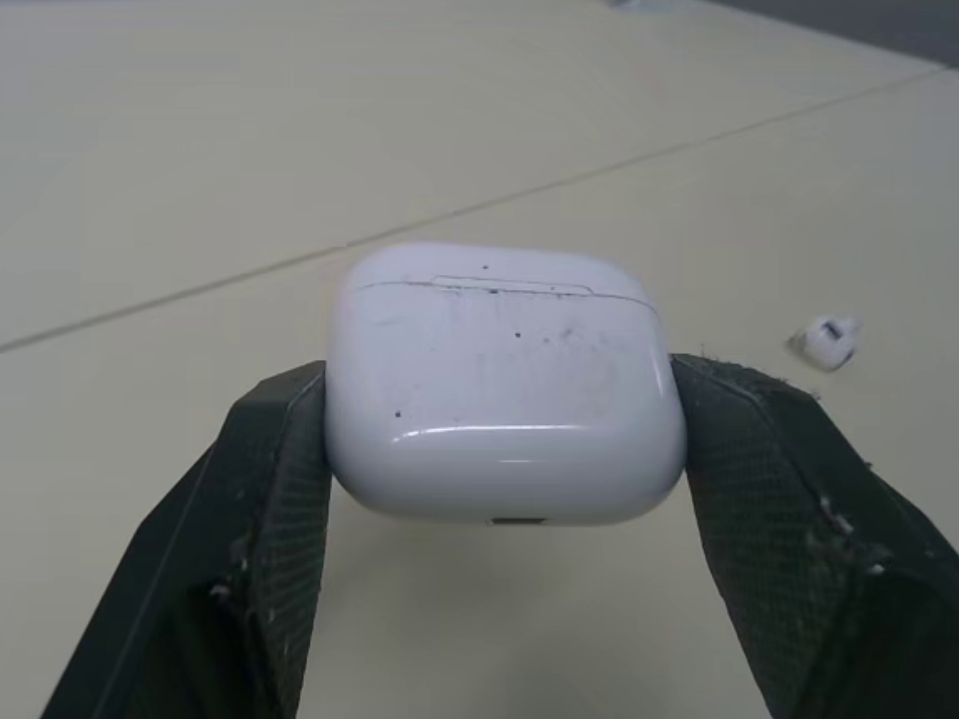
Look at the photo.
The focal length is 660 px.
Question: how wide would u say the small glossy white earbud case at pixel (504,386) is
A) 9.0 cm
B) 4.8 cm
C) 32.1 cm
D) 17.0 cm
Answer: B

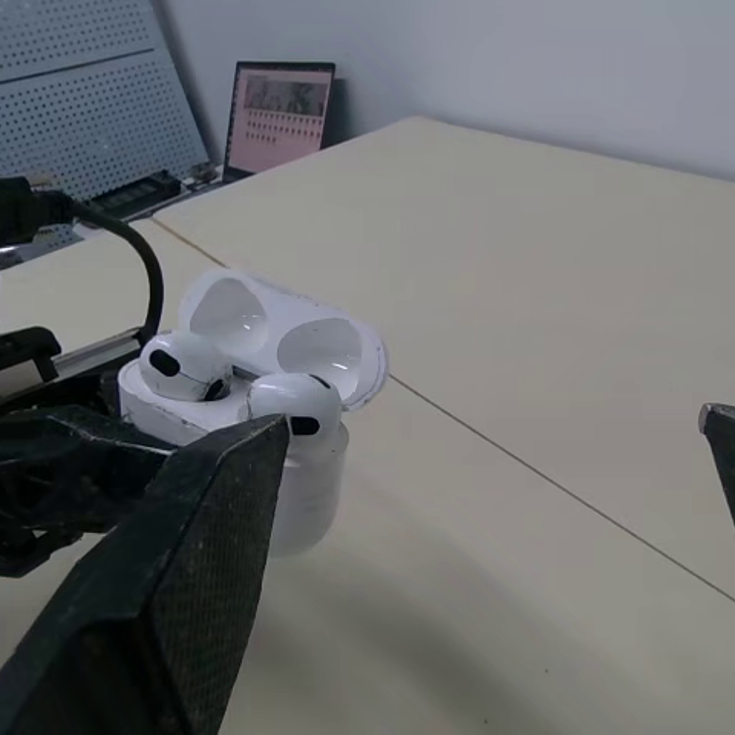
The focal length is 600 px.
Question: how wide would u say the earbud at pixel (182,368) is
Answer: 2.1 cm.

